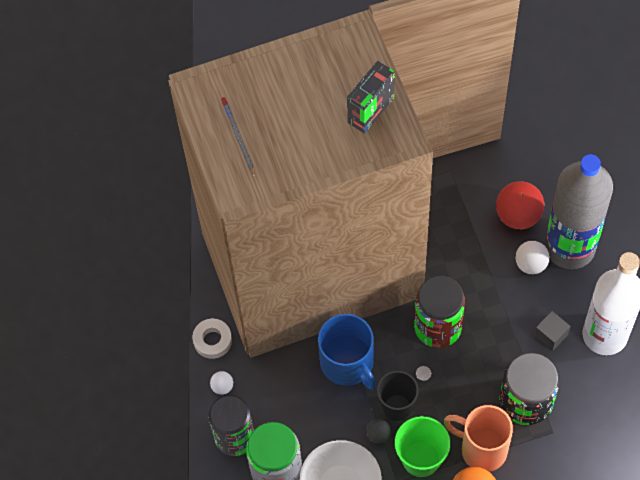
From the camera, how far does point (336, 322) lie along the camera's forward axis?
2.79 m

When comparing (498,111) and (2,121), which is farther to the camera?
(2,121)

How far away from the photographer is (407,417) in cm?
279.3

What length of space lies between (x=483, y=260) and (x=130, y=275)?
3.591 ft

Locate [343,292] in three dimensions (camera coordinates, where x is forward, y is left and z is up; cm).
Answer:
(273.8, -3.8, -8.5)

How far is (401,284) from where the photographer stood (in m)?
2.80

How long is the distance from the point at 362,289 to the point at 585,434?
43.7cm

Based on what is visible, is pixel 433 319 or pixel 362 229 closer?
pixel 362 229

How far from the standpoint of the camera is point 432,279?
2748mm

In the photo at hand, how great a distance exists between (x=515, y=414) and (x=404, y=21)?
0.67 metres

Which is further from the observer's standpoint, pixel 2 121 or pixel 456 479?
pixel 2 121

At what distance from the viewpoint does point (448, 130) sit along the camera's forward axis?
2.91m

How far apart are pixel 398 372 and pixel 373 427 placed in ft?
0.33

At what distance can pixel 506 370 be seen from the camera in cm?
271.9

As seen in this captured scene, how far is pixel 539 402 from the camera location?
2688mm

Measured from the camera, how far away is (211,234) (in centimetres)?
269.3

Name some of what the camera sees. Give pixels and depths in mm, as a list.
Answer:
- ball (532, 257): 2850 mm
- mug (347, 350): 2841 mm

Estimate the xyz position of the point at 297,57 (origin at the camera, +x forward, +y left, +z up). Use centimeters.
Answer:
(246.9, 3.3, 26.6)
